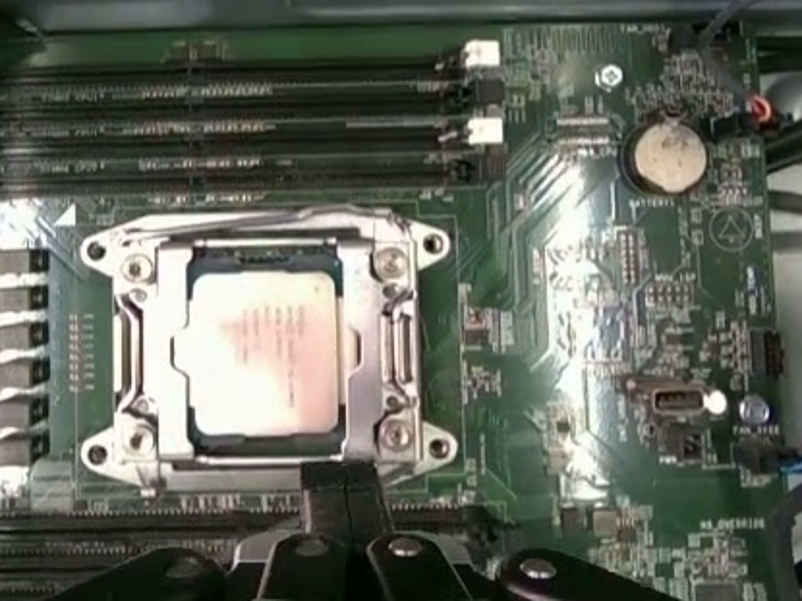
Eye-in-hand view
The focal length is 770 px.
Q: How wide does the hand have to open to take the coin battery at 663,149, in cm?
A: Looks like 2.3 centimetres.
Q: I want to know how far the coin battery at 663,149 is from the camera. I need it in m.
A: 0.211 metres, roughly.
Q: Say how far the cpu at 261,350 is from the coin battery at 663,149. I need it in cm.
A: approx 12.3 centimetres
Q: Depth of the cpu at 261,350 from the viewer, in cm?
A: I'd estimate 20.5 centimetres.
